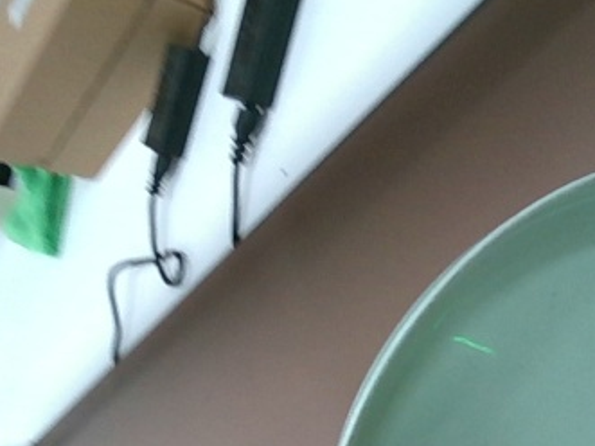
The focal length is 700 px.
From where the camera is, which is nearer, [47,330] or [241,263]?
[241,263]

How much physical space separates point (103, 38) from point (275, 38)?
195 millimetres

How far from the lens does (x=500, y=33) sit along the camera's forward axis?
1.397 ft

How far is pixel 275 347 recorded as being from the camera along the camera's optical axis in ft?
1.790

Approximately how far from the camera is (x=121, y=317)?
764 mm

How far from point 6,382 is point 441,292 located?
3.281 ft

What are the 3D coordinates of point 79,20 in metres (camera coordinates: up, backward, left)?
(0.181, -0.682, 0.196)

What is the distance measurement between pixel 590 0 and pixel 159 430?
519 millimetres

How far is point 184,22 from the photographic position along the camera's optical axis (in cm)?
70.6

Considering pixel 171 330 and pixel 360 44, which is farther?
pixel 171 330

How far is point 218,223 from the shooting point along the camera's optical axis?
64.4 cm

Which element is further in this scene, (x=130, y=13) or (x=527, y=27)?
(x=130, y=13)

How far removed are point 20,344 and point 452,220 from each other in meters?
0.760

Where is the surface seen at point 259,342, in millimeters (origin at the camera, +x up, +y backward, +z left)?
(-97, -564, 30)

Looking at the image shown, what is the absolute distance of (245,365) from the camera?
57.5cm

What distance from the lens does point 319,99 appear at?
563 mm

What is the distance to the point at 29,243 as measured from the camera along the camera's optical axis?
96.9cm

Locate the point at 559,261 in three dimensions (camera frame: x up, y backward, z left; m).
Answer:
(-0.009, -0.163, -0.063)

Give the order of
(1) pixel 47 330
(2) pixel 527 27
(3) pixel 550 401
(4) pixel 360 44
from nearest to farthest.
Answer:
(3) pixel 550 401
(2) pixel 527 27
(4) pixel 360 44
(1) pixel 47 330

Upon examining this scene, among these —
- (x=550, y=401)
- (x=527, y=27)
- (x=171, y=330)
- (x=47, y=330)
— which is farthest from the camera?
(x=47, y=330)

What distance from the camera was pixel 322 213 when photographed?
530 millimetres

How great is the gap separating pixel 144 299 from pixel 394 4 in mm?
392

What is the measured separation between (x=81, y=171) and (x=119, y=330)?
20.3 centimetres
